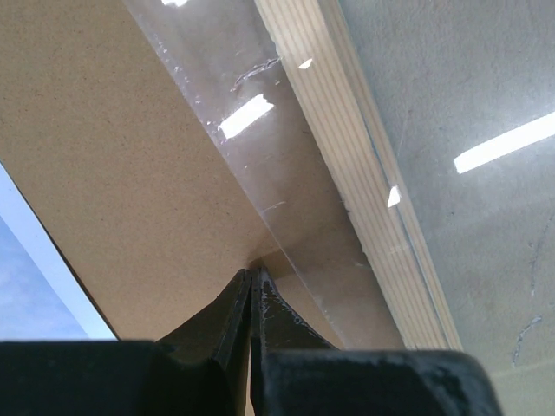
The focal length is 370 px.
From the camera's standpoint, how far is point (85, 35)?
0.119 m

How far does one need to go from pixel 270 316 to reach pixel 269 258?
59 millimetres

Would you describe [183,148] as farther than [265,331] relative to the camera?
Yes

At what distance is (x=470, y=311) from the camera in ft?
0.490

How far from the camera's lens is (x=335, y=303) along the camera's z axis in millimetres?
154

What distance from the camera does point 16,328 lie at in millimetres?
195

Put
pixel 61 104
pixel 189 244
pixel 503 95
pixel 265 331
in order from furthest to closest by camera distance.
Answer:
1. pixel 189 244
2. pixel 61 104
3. pixel 503 95
4. pixel 265 331

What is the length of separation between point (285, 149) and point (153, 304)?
3.89 inches

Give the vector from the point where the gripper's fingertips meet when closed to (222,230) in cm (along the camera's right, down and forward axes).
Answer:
(-1.2, -1.7, -0.1)

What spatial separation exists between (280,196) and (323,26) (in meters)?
0.057

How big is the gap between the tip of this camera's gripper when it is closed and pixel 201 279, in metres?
0.027

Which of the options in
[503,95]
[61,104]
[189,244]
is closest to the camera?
[503,95]

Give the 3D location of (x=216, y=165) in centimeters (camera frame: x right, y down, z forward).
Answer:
(-2.2, -1.5, 13.4)

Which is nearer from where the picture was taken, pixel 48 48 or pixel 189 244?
pixel 48 48

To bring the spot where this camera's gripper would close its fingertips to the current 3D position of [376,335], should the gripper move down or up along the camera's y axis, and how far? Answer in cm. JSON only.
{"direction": "down", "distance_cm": 2.8}

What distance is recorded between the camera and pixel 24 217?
0.518 feet

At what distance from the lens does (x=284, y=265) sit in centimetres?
15.1

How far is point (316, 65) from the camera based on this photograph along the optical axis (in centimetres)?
11.1

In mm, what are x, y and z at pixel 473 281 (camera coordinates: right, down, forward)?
(75, 28, 143)

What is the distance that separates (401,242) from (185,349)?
0.092 metres

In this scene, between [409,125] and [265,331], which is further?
[409,125]

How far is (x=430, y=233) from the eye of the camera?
13.6 cm

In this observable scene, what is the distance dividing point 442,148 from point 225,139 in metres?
0.072

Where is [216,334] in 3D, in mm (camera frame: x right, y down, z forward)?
(-13, 27, 80)

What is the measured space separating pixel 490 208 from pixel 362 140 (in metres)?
0.051

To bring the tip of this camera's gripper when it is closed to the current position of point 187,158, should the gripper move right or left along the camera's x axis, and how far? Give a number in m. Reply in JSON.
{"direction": "left", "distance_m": 0.023}

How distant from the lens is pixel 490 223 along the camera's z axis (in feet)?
0.429
